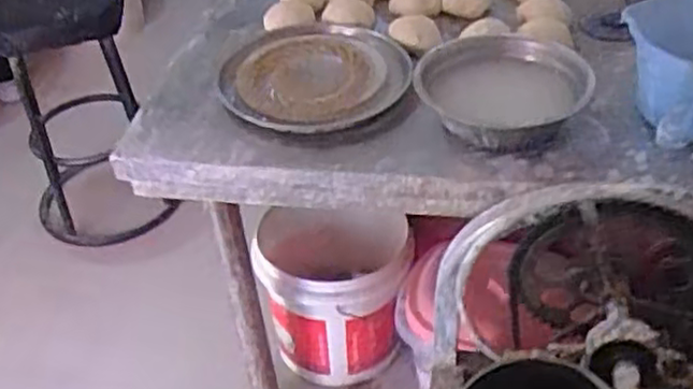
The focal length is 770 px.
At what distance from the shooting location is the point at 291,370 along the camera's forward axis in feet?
4.350

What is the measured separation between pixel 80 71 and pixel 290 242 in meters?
0.756

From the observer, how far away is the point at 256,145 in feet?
2.818

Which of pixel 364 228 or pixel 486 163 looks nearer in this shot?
pixel 486 163

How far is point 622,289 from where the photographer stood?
0.738 metres

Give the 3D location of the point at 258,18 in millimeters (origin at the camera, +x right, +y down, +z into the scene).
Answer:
(-120, -239, 1042)

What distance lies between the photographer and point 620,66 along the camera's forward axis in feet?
3.190

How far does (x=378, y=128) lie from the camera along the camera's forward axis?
888 mm

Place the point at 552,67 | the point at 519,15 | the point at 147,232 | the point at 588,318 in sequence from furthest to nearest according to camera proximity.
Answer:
the point at 147,232
the point at 519,15
the point at 552,67
the point at 588,318

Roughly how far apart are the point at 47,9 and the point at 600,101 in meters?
1.124

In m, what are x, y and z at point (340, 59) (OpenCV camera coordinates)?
(-0.008, -0.171, 0.973)

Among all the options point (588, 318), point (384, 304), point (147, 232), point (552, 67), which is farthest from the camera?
point (147, 232)

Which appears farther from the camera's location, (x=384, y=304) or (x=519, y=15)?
(x=384, y=304)

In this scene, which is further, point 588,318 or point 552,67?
point 552,67

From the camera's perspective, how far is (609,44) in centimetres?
101.1

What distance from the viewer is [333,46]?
3.235 feet

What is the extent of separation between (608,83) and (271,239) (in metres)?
0.648

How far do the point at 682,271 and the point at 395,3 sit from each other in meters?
0.555

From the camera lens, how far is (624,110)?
2.855ft

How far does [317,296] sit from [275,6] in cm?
43.5

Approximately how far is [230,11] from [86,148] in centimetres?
77.6

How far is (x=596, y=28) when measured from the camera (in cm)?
100.5

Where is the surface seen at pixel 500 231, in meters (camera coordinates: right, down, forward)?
(0.166, 0.040, 0.833)
